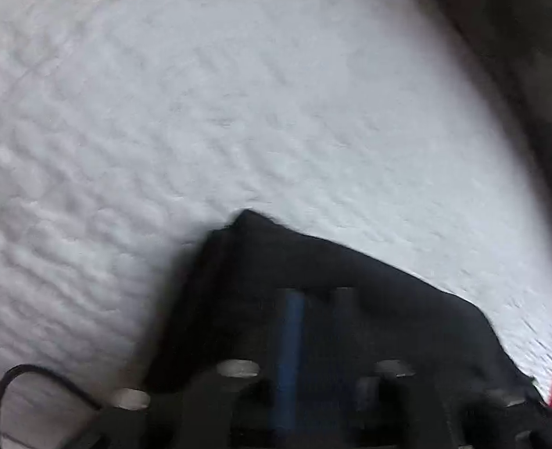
Find out if the white quilted bed at (158, 86) is farther than 0.1 m from the camera
True or false?

true

For this photo, is the surface at (230, 273) or the surface at (485, 61) closer to the camera?

the surface at (230, 273)

How far away from the viewer does the surface at (237, 206) sit, in meters?

0.191 m

Please give distance of the surface at (214, 11) from the white quilted bed at (158, 86). (Unit: meters)

0.064 m

whether the surface at (148, 335) is farther from the viewer than the surface at (267, 177)
True or false?

false

